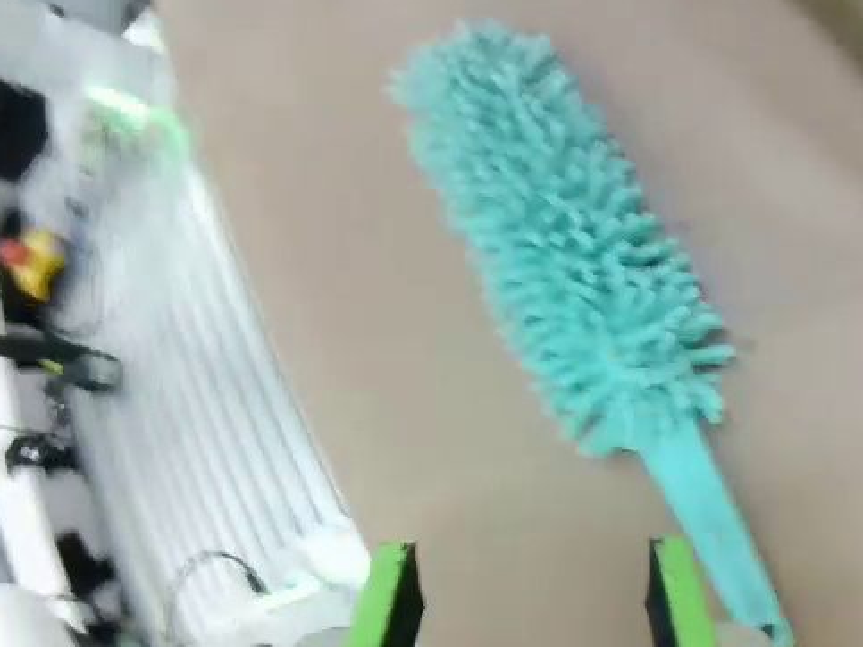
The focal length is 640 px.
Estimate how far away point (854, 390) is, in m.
0.331
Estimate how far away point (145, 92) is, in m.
0.712
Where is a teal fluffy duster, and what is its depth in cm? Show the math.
Pixel: (599, 308)
Opposite edges: (538, 386), (699, 289)
Size in the image = √((699 - 538)² + (386 - 289)²) = 188 px
Real size ≈ 11.1 cm
Distance from the camera = focal length · real size / size in the image = 640 · 11.1 / 188 = 37.8 cm
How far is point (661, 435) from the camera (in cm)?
35.8
